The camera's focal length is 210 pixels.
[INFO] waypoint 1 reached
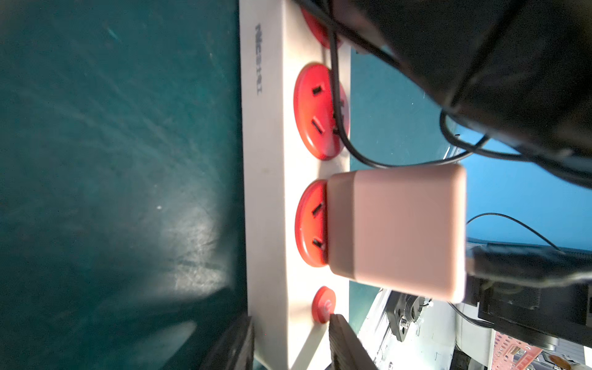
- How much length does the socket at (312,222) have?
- around 3.2cm
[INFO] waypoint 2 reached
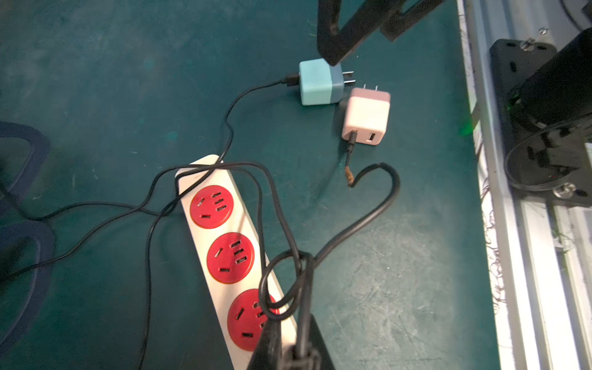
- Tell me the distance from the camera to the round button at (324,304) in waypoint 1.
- around 9.2cm
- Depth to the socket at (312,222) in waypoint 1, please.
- around 8.4cm
